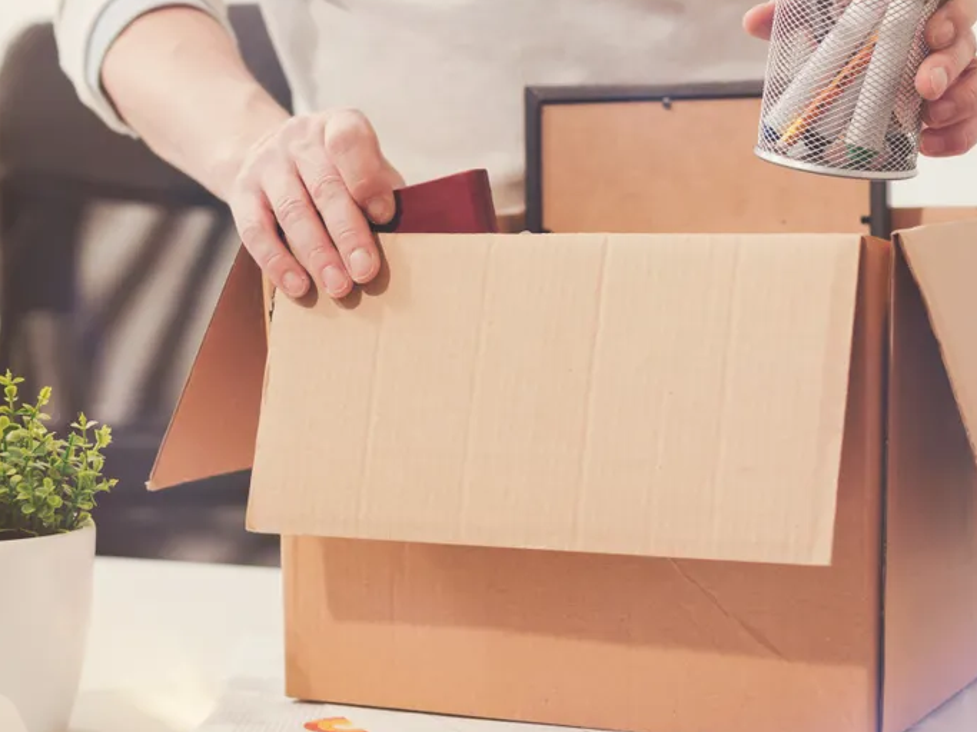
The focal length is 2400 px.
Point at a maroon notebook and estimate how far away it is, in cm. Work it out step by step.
Location: (445, 206)
Opposite edges: (376, 225), (492, 198)
Size in pixels = √((492 - 376)² + (225 - 198)²) = 119 px
Actual size ≈ 6.4 cm
Distance = focal length · actual size / size in pixels = 2400 · 6.4 / 119 = 129.1 cm
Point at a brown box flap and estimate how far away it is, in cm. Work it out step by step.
Location: (568, 395)
Opposite edges: (265, 416), (847, 379)
Size in pixels = √((847 - 265)² + (416 - 379)²) = 583 px
Actual size ≈ 28.5 cm
Distance = focal length · actual size / size in pixels = 2400 · 28.5 / 583 = 117.3 cm
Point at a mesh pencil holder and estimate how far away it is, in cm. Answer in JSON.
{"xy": [844, 75], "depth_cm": 118.5}
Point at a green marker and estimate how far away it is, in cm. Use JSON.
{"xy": [894, 40], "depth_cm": 118.3}
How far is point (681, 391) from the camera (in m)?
1.154
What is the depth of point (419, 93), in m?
1.830
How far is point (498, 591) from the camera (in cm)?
122.9
